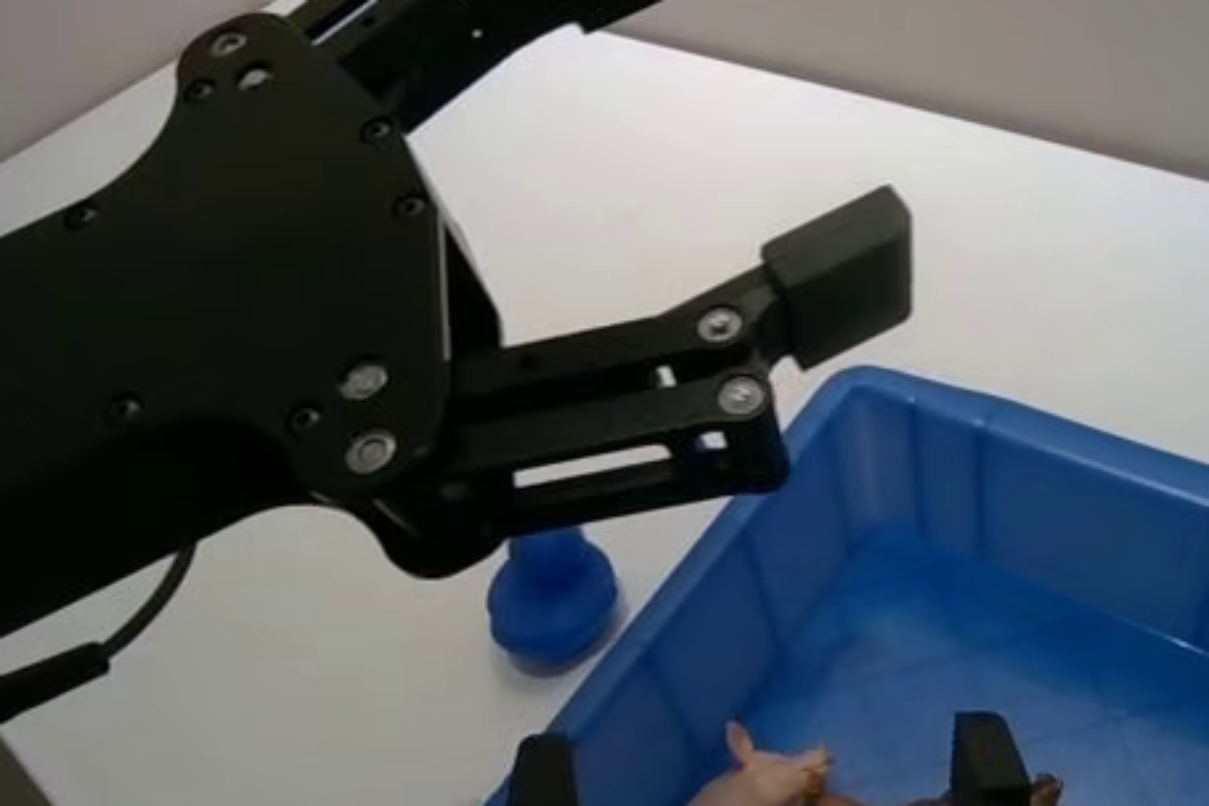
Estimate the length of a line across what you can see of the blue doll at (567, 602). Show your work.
True size ≈ 4.5 cm
Edge pixels: (489, 613), (618, 595)
Size in pixels = √((618 − 489)² + (613 − 595)²) = 130 px
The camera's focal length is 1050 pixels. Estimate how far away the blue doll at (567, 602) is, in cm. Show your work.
Depth = focal length × true size / size in pixels = 1050 × 4.5 / 130 = 36.3 cm
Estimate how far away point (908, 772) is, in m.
0.318
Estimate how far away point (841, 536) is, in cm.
36.3
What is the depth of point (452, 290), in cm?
13.3
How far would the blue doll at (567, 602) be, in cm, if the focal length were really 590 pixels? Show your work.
Depth = focal length × true size / size in pixels = 590 × 4.5 / 130 = 20.4 cm
